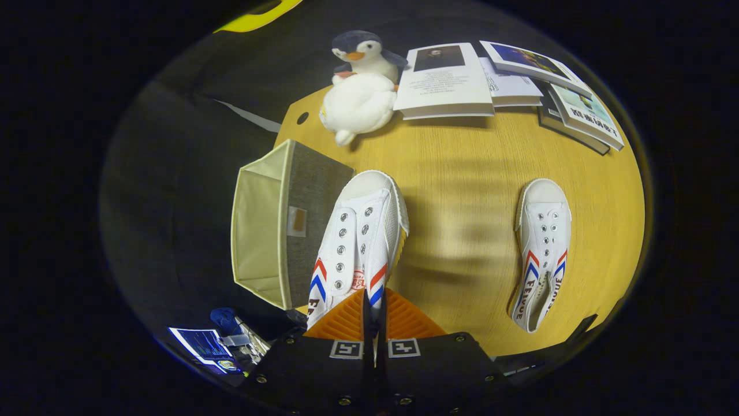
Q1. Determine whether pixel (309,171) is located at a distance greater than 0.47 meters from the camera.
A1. no

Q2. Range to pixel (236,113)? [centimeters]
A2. 66.4 centimeters

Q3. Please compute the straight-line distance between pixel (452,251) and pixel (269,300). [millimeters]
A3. 306 millimeters

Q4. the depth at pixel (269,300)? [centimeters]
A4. 23.3 centimeters

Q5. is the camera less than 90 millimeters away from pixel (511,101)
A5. no

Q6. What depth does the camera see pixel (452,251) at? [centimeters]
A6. 28.3 centimeters

